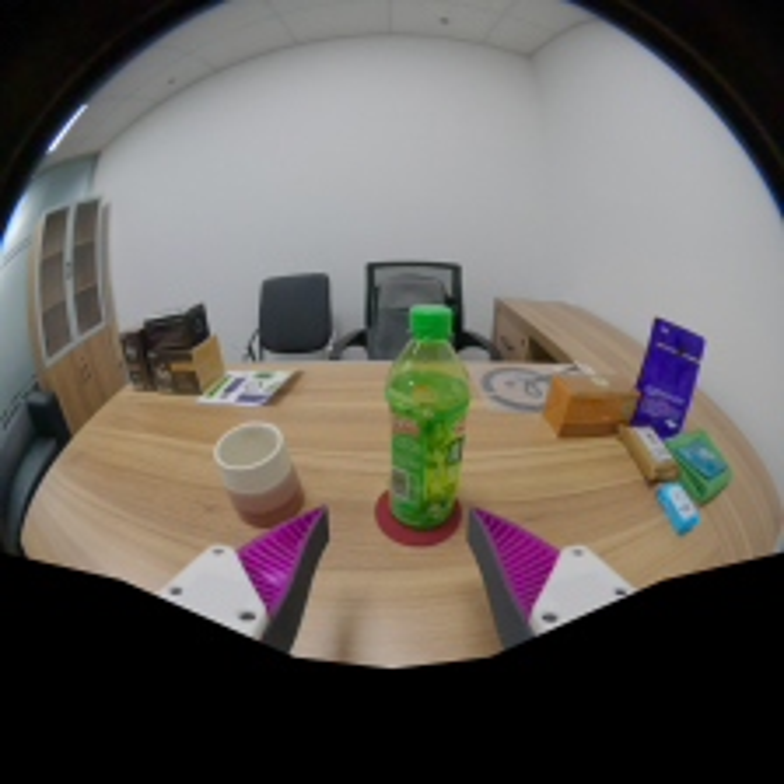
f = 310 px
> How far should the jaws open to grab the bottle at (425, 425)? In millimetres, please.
53
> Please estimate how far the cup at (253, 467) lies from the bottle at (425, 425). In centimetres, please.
15
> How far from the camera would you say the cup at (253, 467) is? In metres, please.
0.24
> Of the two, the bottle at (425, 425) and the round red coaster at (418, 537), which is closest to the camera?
bottle
